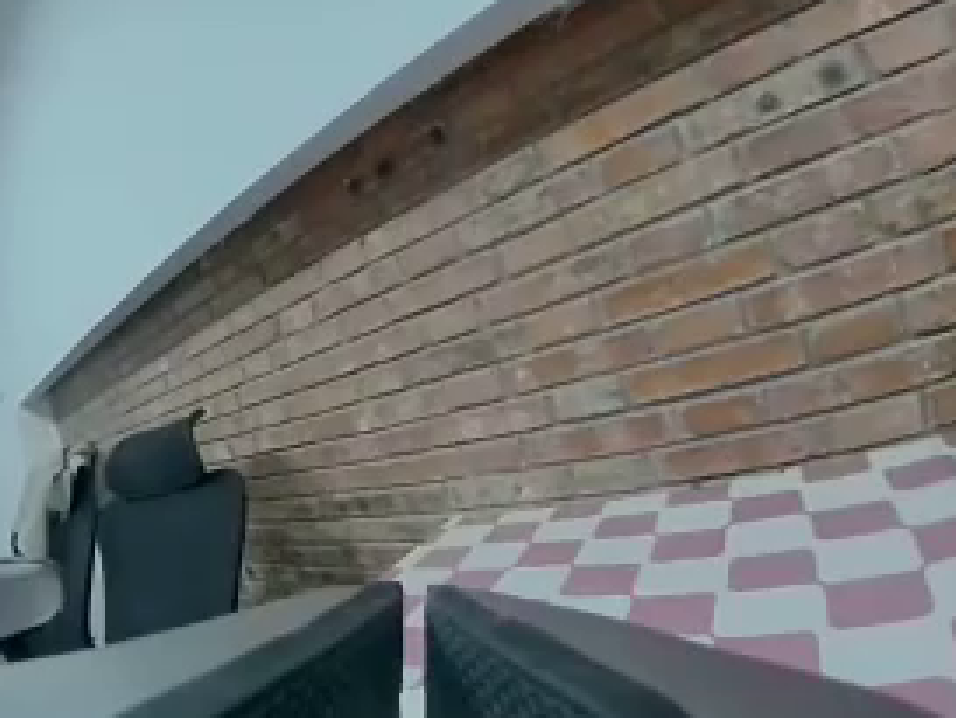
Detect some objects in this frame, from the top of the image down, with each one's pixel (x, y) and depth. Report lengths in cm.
black office chair: [169, 530]; 102.5 cm
black office chair: [68, 537]; 138.4 cm

